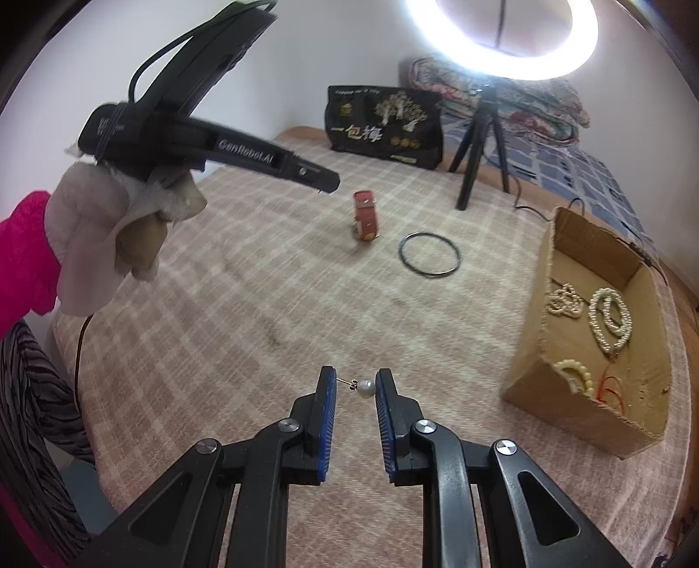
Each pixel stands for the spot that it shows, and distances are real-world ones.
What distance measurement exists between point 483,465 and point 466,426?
123 millimetres

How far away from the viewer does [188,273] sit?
0.287 m

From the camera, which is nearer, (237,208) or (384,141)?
(237,208)

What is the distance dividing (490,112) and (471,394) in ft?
1.228

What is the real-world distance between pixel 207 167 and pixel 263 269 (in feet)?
1.258

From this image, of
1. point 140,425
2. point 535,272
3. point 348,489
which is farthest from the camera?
point 535,272

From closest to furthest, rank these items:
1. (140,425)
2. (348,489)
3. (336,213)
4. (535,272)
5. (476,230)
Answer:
(348,489) < (140,425) < (535,272) < (476,230) < (336,213)

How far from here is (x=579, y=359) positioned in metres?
0.184

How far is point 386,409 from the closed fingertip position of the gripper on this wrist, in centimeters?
4.0

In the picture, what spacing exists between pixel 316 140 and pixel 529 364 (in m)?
0.616

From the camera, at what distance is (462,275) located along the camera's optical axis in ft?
0.867

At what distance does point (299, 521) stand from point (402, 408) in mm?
129

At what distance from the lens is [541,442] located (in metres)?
0.152

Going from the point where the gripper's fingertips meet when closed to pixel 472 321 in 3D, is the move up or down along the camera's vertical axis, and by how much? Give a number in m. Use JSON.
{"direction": "up", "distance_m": 0.021}

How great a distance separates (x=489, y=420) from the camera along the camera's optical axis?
0.561 feet

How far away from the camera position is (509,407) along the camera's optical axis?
0.175 m

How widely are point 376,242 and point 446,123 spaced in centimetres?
74.9

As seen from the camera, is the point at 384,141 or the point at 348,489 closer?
the point at 348,489

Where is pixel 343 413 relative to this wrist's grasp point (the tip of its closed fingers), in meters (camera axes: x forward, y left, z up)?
(0.056, 0.007, -0.044)

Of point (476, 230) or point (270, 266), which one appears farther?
point (476, 230)

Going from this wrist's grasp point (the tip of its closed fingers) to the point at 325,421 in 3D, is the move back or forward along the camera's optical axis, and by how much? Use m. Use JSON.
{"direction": "back", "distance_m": 0.047}

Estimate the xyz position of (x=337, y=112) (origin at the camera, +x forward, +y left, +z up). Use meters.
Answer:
(0.438, 0.028, 0.383)

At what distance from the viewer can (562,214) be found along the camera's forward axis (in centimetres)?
25.6

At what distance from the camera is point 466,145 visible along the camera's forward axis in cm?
36.8

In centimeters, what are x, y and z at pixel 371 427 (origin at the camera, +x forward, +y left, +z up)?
(17.7, -1.4, -8.8)

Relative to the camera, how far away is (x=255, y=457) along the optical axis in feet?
0.207

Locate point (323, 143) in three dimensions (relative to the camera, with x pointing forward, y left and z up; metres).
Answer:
(0.534, 0.064, 0.367)
